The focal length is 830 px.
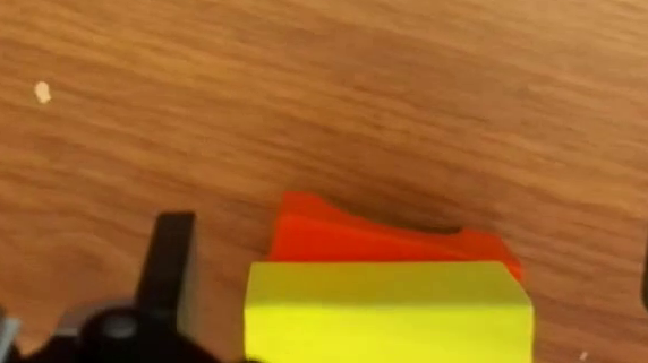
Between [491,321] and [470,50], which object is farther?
[470,50]

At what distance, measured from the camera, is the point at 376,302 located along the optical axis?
17.6 cm

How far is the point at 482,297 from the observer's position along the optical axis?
0.580 ft

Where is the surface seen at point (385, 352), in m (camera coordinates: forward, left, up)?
(0.175, -0.013, -0.036)

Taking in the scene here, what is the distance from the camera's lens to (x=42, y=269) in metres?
0.228

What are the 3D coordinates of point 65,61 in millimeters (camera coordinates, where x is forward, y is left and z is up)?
(217, 69, 32)

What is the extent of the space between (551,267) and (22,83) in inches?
5.93

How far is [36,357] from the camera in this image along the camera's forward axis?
11.5 cm

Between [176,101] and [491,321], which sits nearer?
[491,321]

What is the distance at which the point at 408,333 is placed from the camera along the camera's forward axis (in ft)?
0.573

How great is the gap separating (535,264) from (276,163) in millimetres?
75

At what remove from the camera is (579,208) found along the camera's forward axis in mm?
225

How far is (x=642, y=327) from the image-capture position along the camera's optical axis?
0.232 metres

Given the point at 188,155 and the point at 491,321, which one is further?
the point at 188,155

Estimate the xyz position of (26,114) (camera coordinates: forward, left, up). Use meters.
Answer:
(0.220, 0.080, 0.018)

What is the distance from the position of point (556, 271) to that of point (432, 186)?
41 millimetres

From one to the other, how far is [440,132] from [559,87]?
1.29 inches

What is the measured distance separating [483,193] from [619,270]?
42 mm

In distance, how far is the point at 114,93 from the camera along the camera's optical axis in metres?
0.219

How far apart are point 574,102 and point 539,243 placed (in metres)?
0.039

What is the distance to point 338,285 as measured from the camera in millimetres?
183
